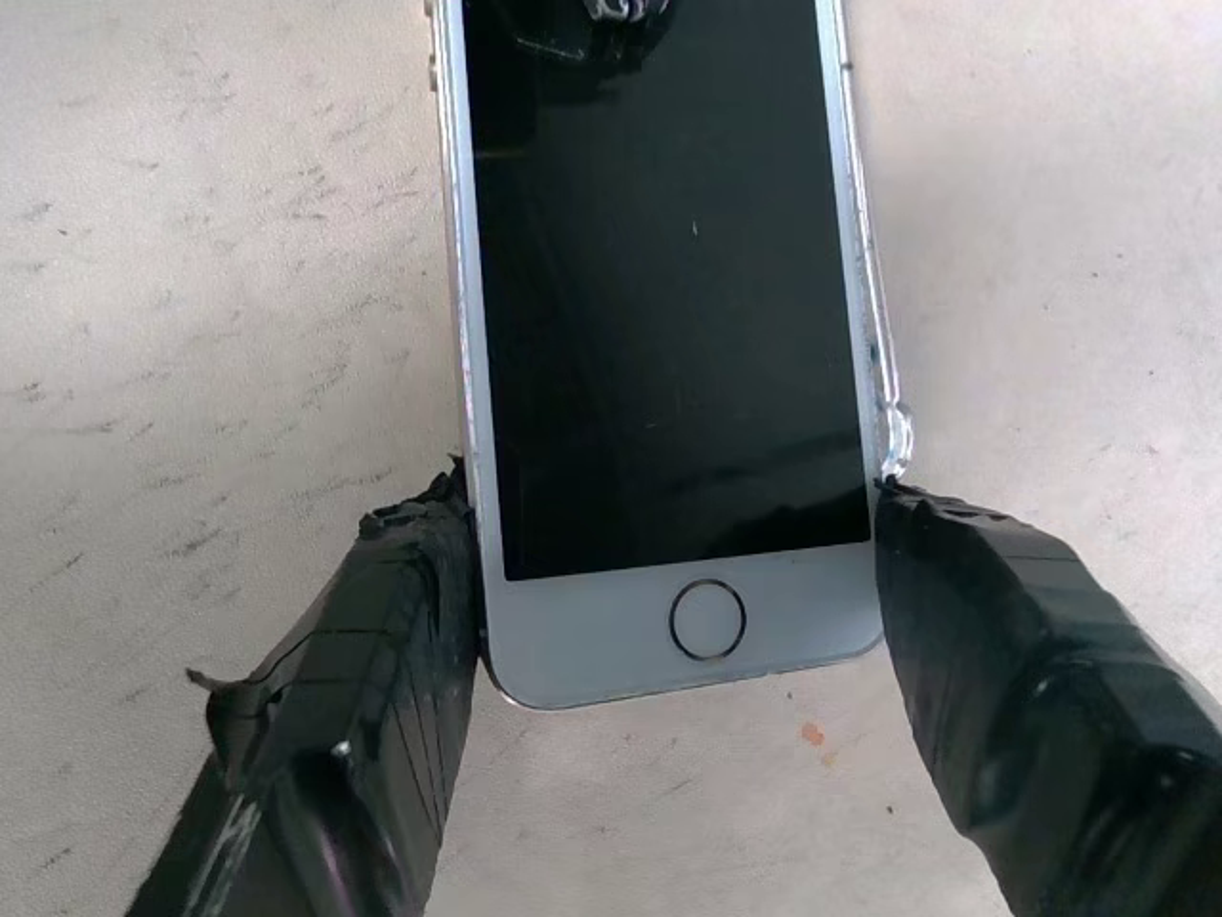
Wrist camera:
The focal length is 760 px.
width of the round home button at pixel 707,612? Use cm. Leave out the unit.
1.0
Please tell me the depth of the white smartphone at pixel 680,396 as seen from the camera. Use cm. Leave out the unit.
9.7
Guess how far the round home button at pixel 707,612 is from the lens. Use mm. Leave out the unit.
96
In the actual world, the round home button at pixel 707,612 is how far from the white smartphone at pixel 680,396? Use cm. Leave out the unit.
2.8
